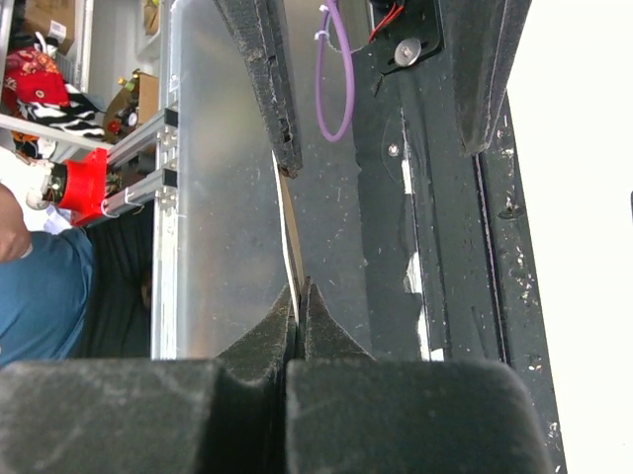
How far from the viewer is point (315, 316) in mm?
105

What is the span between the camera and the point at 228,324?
54.9 centimetres

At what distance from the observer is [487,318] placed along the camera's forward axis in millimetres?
323

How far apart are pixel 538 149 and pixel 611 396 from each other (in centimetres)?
18.7

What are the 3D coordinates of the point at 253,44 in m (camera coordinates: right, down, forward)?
(-0.016, -0.047, 0.094)

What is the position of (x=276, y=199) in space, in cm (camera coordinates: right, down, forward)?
(-5.6, -5.1, 50.8)

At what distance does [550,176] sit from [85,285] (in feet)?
3.18

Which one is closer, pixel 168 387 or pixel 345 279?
pixel 168 387

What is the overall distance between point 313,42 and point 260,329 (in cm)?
47.9

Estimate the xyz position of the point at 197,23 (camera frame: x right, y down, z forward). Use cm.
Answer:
(-22.3, -39.6, 70.3)

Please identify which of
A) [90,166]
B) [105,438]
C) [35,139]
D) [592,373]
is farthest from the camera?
[35,139]

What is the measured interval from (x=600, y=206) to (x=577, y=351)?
106 mm

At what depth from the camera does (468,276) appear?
337 mm

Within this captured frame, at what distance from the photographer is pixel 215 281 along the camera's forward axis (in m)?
0.58

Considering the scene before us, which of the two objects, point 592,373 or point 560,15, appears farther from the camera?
point 560,15

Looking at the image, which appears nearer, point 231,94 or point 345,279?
point 345,279

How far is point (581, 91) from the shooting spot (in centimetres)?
29.2

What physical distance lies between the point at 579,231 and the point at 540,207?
0.03m

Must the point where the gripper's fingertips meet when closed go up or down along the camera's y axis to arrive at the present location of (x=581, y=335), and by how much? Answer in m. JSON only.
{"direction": "down", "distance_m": 0.050}

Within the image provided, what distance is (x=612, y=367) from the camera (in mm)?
263

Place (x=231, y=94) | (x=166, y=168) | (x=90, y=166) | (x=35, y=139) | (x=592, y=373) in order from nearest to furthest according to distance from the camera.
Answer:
(x=592, y=373) < (x=231, y=94) < (x=166, y=168) < (x=90, y=166) < (x=35, y=139)

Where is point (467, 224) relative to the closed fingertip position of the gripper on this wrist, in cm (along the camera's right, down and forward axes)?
(13.7, -3.3, 19.4)

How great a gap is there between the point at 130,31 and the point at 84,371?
8.703ft

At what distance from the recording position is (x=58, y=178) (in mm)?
829

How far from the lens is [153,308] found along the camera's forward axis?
69.4 cm

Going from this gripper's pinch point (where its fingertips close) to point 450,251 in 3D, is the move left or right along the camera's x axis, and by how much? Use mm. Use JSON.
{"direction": "right", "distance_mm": 124}

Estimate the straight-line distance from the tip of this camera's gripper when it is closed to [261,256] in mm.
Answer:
374
